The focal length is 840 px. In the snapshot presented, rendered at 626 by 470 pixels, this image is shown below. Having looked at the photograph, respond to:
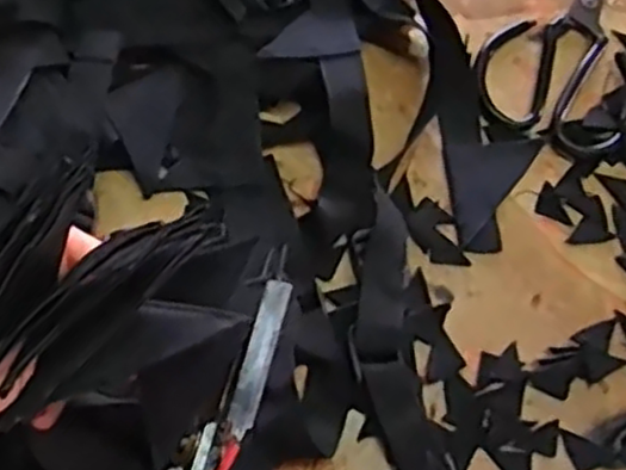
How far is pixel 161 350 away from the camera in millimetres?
291

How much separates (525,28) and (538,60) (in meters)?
0.03

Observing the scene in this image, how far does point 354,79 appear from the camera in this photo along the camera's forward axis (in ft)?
1.60

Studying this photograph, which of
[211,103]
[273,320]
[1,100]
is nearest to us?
[273,320]

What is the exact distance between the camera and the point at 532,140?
51.8 cm

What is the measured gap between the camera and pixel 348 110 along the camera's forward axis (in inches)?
19.04

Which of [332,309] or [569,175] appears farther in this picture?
[569,175]

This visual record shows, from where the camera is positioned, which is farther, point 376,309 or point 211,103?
point 211,103

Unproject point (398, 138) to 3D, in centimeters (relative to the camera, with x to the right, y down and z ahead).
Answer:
(5.2, -5.8, 50.8)

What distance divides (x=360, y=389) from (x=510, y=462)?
8.6 centimetres

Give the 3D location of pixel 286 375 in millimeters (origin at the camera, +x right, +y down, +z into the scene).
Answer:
(-13, 69, 420)

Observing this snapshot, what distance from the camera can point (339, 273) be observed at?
47.9 centimetres

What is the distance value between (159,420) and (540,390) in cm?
23.1

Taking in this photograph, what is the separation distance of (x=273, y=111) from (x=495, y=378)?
7.88 inches

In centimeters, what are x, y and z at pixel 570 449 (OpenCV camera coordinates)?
(13.4, 11.2, 45.8)

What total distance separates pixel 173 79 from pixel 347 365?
0.661ft

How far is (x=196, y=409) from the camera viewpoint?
0.33 meters

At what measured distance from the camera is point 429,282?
0.48 m

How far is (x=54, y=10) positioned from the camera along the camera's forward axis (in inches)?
19.01

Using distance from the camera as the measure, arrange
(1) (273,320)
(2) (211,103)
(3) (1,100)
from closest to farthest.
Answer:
(1) (273,320), (3) (1,100), (2) (211,103)

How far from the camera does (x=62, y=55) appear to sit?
1.552 ft

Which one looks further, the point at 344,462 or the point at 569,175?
the point at 569,175

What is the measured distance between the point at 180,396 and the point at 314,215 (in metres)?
0.17
